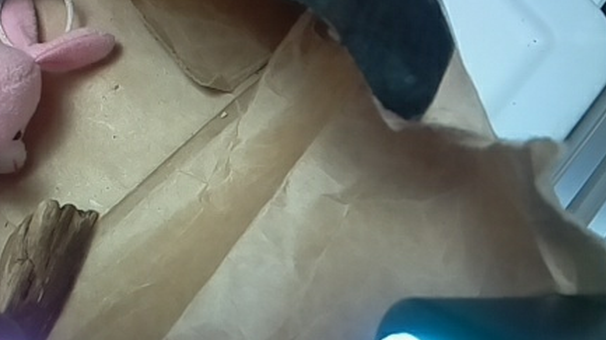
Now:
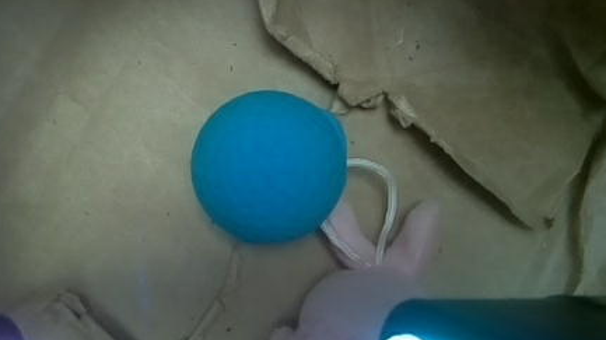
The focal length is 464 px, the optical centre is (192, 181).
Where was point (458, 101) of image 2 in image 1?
out of view
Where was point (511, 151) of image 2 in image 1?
[199, 9]
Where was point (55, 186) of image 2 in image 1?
out of view
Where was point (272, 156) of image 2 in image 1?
out of view
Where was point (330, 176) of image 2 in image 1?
out of view
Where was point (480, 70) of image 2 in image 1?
out of view
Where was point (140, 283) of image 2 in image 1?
out of view
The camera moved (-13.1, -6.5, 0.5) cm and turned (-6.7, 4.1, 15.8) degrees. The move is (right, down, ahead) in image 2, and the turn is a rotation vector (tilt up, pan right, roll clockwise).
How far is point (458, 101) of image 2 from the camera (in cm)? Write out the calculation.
In image 1: out of view, so can't triangulate
Depth ≈ 14.9 cm
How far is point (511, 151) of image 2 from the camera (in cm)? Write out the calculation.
In image 1: (199, 9)
Lens distortion: too large to triangulate
Depth ≈ 14.5 cm
